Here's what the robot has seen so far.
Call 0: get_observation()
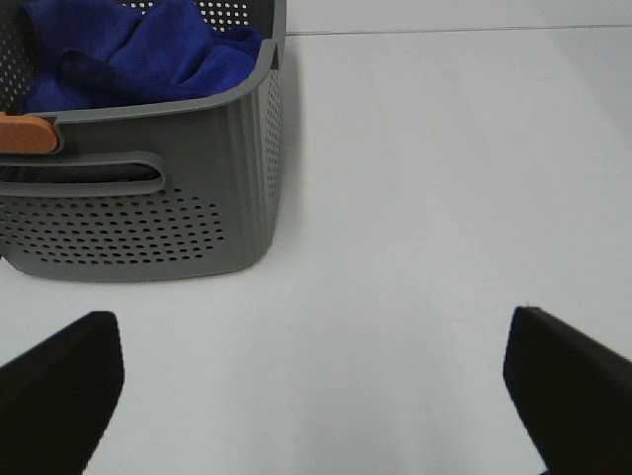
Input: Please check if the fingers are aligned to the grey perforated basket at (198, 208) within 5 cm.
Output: nope
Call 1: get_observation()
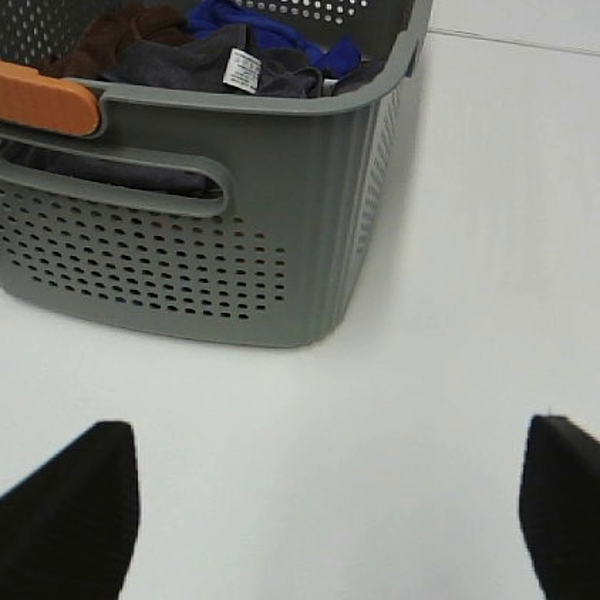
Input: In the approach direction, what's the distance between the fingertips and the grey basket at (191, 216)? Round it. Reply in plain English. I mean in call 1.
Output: Approximately 22 cm.
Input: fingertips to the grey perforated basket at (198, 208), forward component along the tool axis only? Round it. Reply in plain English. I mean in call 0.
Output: Around 23 cm to go.
